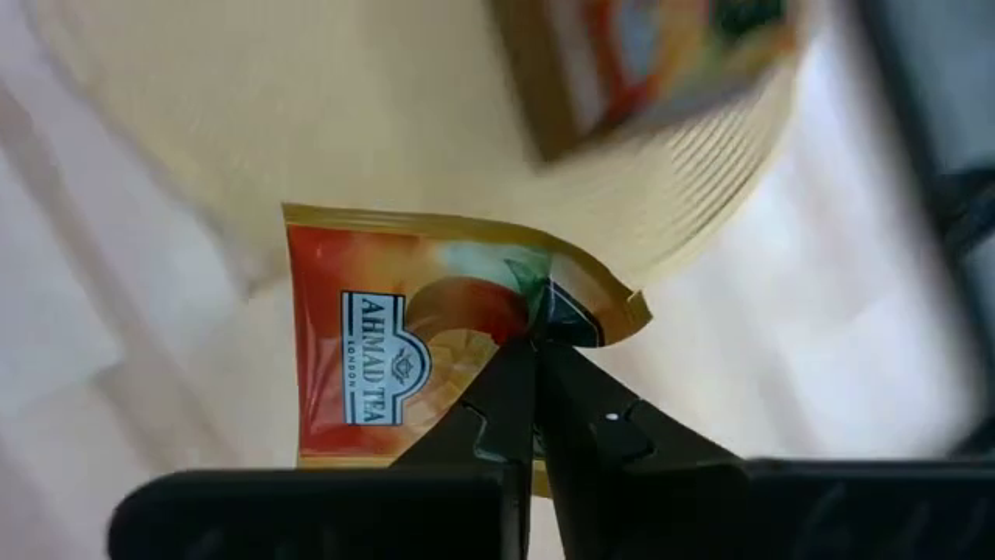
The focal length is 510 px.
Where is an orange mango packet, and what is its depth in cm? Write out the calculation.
Position in the image: (423, 287)
Edges: (296, 337), (648, 316)
Apparent span = √((648 − 296)² + (337 − 316)²) = 353 px
Actual span ≈ 7.7 cm
Depth = focal length × actual span ÷ apparent span = 510 × 7.7 ÷ 353 = 11.1 cm
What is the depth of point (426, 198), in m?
0.212
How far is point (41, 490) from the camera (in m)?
0.170
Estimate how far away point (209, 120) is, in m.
0.185
